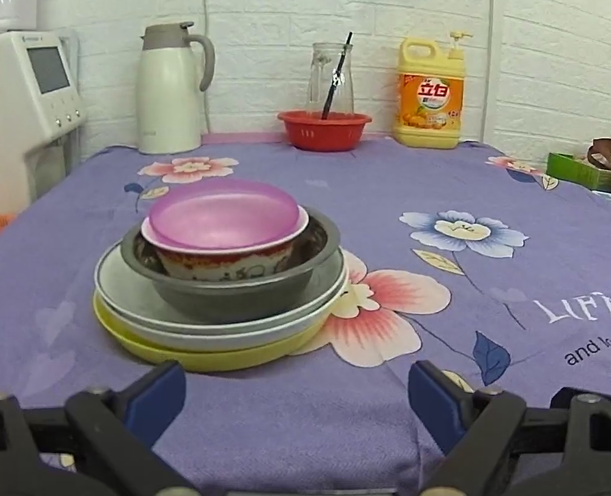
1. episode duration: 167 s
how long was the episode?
167 s
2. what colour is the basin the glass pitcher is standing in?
Red
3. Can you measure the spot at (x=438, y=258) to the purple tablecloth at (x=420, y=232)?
~65 mm
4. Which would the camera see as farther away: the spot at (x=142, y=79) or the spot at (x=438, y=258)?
The spot at (x=142, y=79)
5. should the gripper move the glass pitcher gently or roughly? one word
Gently
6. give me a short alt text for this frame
Stacked dishes on a floral tablecloth
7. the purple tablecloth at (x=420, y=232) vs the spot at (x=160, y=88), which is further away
The spot at (x=160, y=88)
